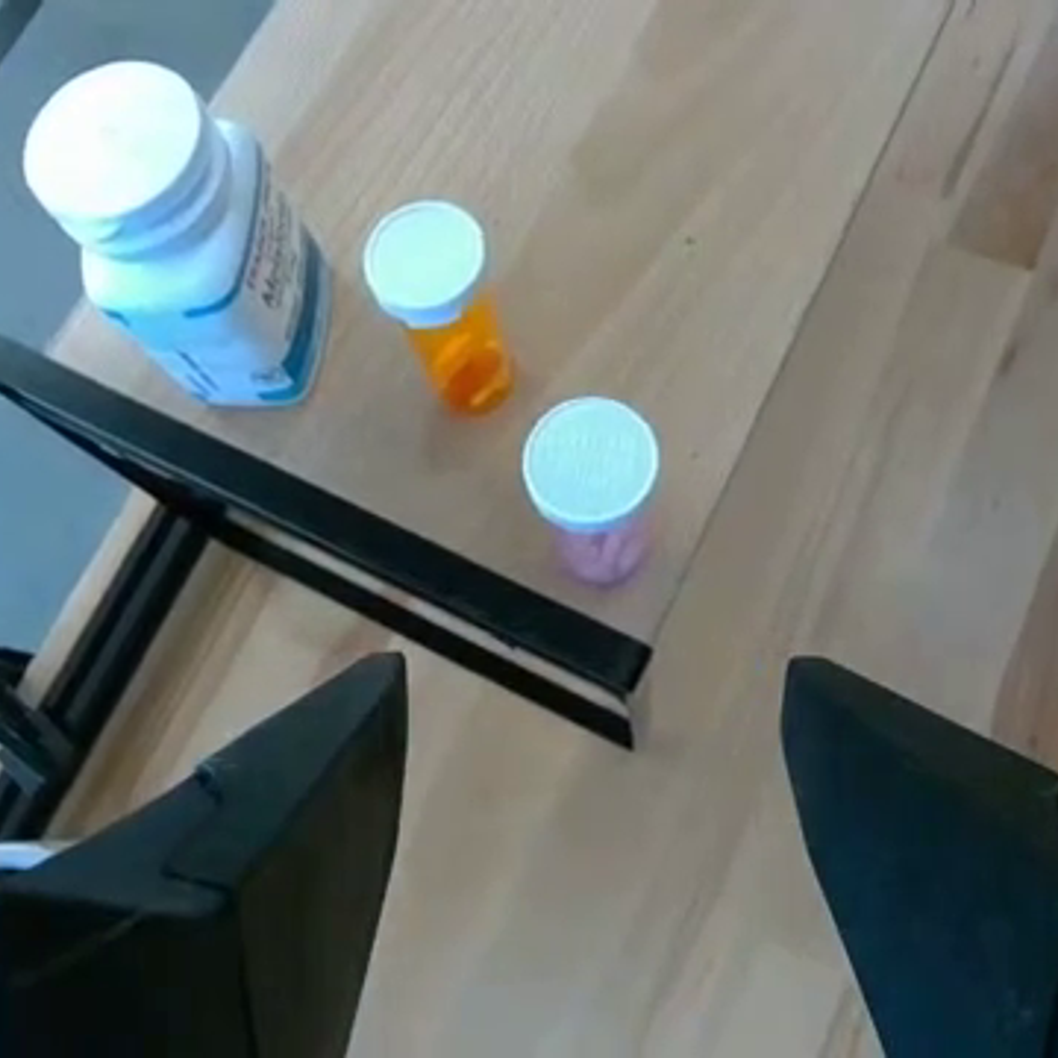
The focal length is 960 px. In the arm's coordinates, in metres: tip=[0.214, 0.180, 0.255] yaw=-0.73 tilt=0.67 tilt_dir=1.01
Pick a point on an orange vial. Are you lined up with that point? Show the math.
Orange vial: pixel (424, 251)
Where the gripper would land if it went straight down: (655, 804)
Gap right in the image ≈ -0.041 m
Gap up in the image ≈ 0.104 m
Image right, in the arm's axes = (cos(yaw), sin(yaw)) = (cos(-0.73), sin(-0.73)) = (0.745, -0.667)
Image up, in the arm's axes = (-sin(yaw), cos(yaw)) = (0.667, 0.745)
Move = gap right · image right + gap up · image up = -0.041 · (0.745, -0.667) + 0.104 · (0.667, 0.745) = (0.039, 0.105) m
New position = tip + move = (0.214, 0.180) + (0.039, 0.105) = (0.253, 0.285) m
Length of the move = √(0.039² + 0.105²) = 0.112 m
Lined up (within 0.02 m)? 0.112 ≥ 0.02, so no
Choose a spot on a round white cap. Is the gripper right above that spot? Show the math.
Round white cap: pixel (589, 459)
Where the gripper would land if it went straight down: (655, 804)
Gap right in the image ≈ -0.007 m
Gap up in the image ≈ 0.056 m
Image right, in the arm's axes = (cos(yaw), sin(yaw)) = (cos(-0.73), sin(-0.73)) = (0.745, -0.667)
Image up, in the arm's axes = (-sin(yaw), cos(yaw)) = (0.667, 0.745)
Move = gap right · image right + gap up · image up = -0.007 · (0.745, -0.667) + 0.056 · (0.667, 0.745) = (0.032, 0.046) m
New position = tip + move = (0.214, 0.180) + (0.032, 0.046) = (0.246, 0.226) m
Length of the move = √(0.032² + 0.046²) = 0.056 m
Lined up (within 0.02 m)? 0.056 ≥ 0.02, so no
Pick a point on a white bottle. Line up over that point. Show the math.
White bottle: pixel (145, 174)
Where the gripper would land if it went straight down: (655, 804)
Gap right in the image ≈ -0.093 m
Gap up in the image ≈ 0.113 m
Image right, in the arm's axes = (cos(yaw), sin(yaw)) = (cos(-0.73), sin(-0.73)) = (0.745, -0.667)
Image up, in the arm's axes = (-sin(yaw), cos(yaw)) = (0.667, 0.745)
Move = gap right · image right + gap up · image up = -0.093 · (0.745, -0.667) + 0.113 · (0.667, 0.745) = (0.006, 0.146) m
New position = tip + move = (0.214, 0.180) + (0.006, 0.146) = (0.220, 0.326) m
Length of the move = √(0.006² + 0.146²) = 0.146 m
Lined up before the move (within 0.02 m)? 0.146 ≥ 0.02, so no
